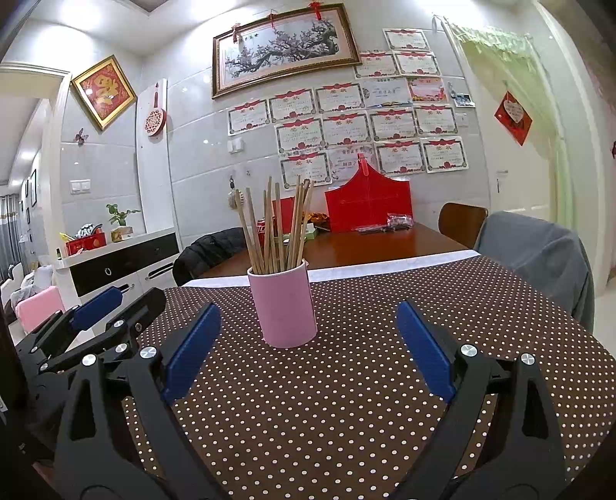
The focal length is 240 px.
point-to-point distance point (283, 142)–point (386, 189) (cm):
65.3
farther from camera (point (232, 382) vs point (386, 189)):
point (386, 189)
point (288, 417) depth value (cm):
17.8
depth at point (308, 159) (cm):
130.2
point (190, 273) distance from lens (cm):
81.3
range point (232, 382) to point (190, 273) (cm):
68.0
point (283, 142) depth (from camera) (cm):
130.5
